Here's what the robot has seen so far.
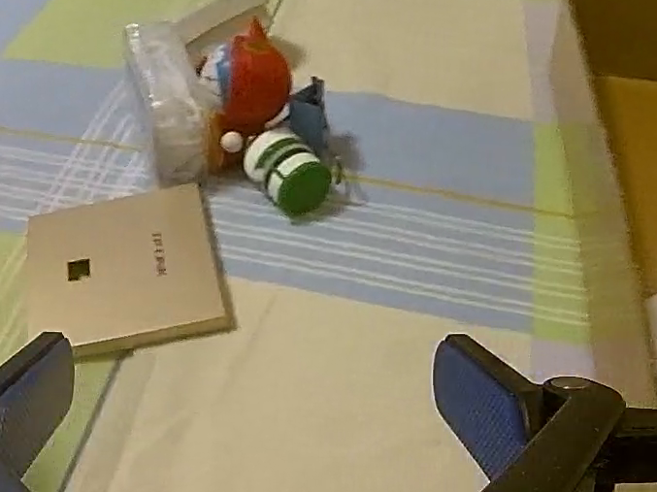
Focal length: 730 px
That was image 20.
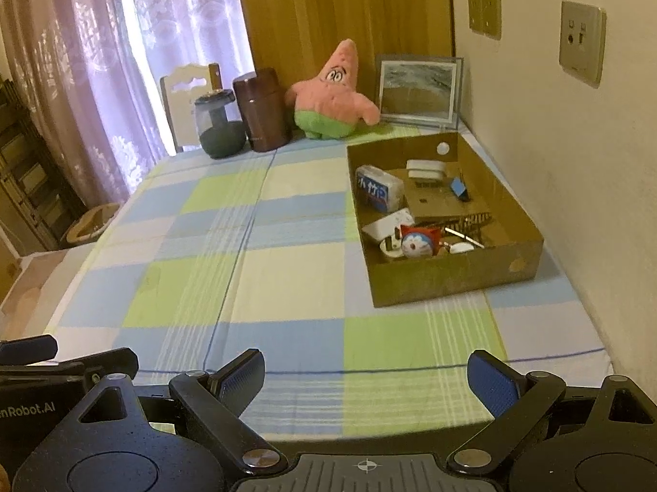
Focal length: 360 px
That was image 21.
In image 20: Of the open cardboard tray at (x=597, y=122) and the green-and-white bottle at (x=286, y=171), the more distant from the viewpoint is the green-and-white bottle.
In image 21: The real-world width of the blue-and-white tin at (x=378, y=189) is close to 5.7cm.
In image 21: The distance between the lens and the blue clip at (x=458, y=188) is 55.6cm.
